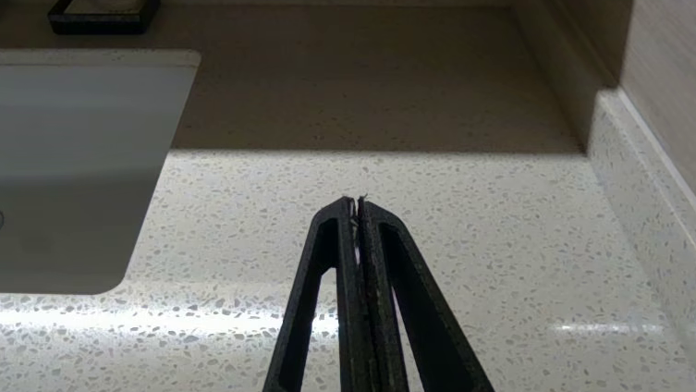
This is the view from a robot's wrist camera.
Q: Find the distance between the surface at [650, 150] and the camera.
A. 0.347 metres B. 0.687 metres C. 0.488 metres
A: A
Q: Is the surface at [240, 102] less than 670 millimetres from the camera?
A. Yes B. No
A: A
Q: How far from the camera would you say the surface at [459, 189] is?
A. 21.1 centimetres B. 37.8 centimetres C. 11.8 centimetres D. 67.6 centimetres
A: B
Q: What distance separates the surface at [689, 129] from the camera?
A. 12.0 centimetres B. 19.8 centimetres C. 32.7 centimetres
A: C
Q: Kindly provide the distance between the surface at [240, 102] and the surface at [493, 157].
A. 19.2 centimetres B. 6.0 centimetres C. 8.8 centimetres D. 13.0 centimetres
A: A
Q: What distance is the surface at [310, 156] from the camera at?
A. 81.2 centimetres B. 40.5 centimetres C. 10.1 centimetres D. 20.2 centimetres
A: B
